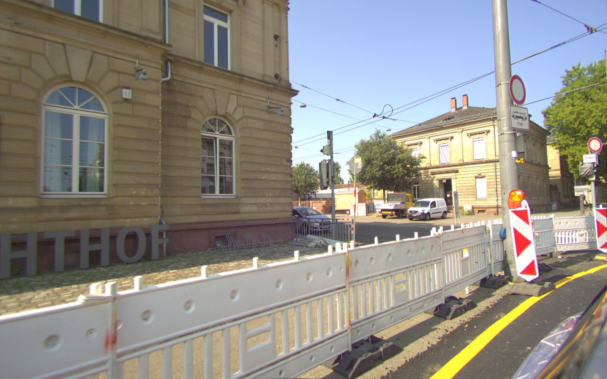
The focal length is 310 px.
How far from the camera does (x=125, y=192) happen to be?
8205mm

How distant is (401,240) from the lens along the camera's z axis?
12595mm

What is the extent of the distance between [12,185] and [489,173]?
35.6m

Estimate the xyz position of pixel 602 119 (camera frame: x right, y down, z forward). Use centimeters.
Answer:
(3067, -645, 3175)

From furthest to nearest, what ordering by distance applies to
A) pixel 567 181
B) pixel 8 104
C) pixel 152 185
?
pixel 567 181
pixel 152 185
pixel 8 104

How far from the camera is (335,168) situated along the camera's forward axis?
46.8 feet

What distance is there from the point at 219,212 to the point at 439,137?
3171 centimetres

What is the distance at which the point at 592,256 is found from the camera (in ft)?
26.9

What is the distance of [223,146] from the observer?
15647mm

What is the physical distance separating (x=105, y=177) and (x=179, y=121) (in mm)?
2671

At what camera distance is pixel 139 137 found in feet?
27.9

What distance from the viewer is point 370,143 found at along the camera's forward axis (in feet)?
110

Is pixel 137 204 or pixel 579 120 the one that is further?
pixel 579 120

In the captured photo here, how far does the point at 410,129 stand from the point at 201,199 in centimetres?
3299

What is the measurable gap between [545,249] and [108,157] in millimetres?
11613

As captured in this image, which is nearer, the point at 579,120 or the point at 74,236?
the point at 74,236

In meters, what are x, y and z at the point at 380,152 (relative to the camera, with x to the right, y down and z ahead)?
(8.18, -3.22, 31.64)

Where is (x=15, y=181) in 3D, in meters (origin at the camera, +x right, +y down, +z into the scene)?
(-6.18, -0.09, 6.85)

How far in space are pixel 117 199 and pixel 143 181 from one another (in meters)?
0.79

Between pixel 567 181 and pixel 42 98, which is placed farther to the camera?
pixel 567 181

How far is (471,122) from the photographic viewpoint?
32997 mm

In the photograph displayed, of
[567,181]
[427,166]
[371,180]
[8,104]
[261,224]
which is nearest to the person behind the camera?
[8,104]

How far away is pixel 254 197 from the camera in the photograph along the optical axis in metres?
11.4
